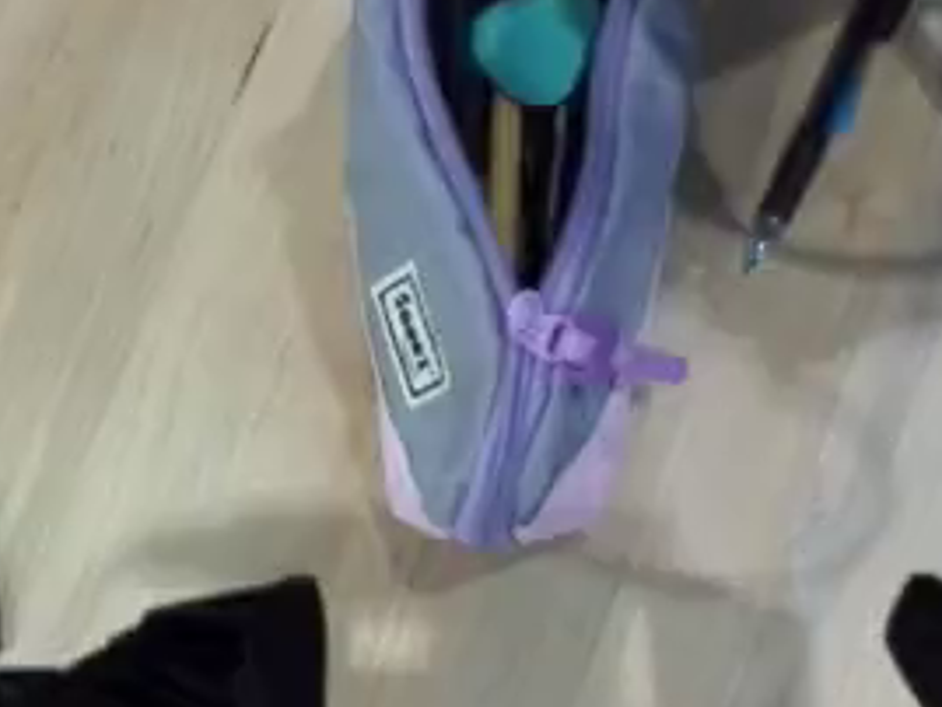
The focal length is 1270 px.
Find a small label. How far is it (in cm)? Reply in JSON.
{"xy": [411, 334], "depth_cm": 38.0}
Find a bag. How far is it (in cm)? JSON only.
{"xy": [513, 365], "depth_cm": 34.2}
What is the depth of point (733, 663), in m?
0.418
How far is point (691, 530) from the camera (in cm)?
42.2
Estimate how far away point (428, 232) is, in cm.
36.1
